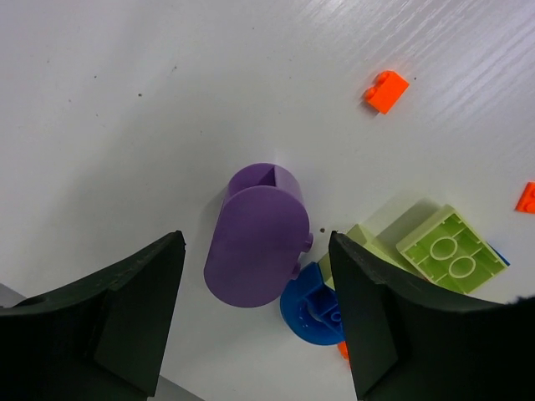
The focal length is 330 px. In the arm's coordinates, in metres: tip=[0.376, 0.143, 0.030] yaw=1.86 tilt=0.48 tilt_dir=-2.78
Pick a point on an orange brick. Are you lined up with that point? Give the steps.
Orange brick: pixel (381, 96)
Spot straight below the gripper: (255, 241)
Error right in the image ≈ 0.054 m
Error up in the image ≈ 0.062 m
Image right, in the arm's axes = (cos(yaw), sin(yaw)) = (cos(1.86), sin(1.86)) = (-0.285, 0.958)
Image up, in the arm's axes = (-sin(yaw), cos(yaw)) = (-0.958, -0.285)
Move = error right × image right + error up × image up = 0.054 × (-0.285, 0.958) + 0.062 × (-0.958, -0.285) = (-0.075, 0.034) m
Target = tip + move = (0.376, 0.143) + (-0.075, 0.034) = (0.301, 0.177) m
Distance to move = √((-0.075)² + 0.034²) = 0.082 m
Lined up (within 0.02 m)? 0.082 ≥ 0.02, so no
